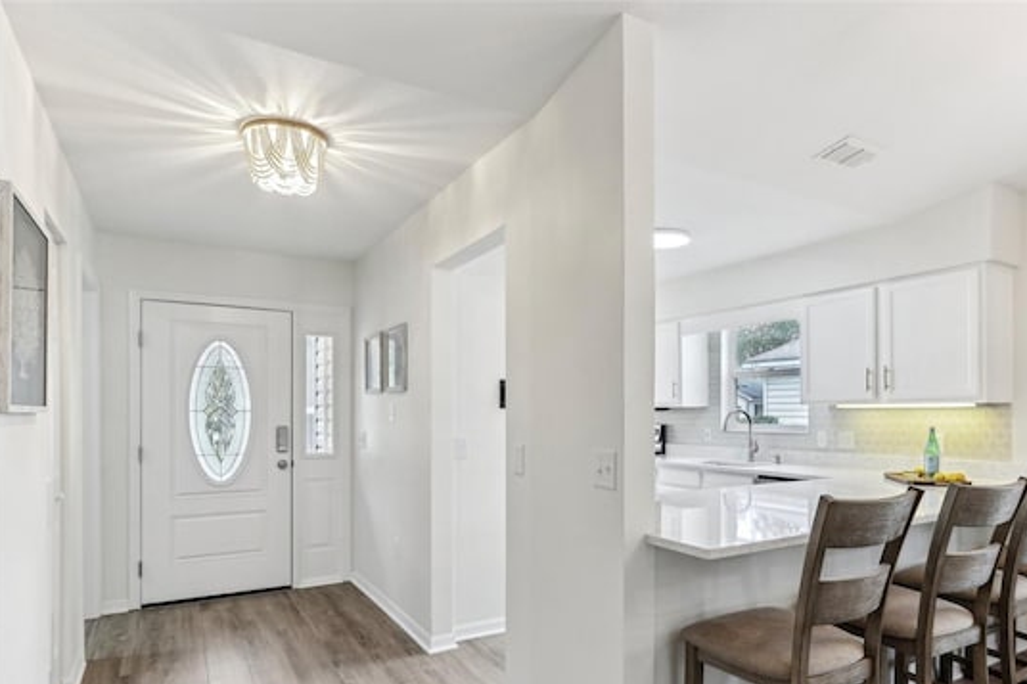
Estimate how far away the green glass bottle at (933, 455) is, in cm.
376.6
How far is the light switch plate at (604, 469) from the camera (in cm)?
219.9
